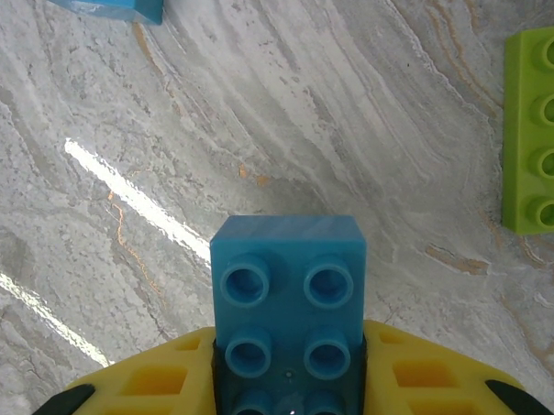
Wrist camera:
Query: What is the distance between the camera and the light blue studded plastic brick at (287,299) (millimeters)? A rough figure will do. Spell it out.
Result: seventy-three millimetres
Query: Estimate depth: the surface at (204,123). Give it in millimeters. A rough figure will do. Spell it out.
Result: one hundred twenty-seven millimetres
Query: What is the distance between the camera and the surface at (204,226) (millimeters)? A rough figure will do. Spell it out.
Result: one hundred thirty-six millimetres
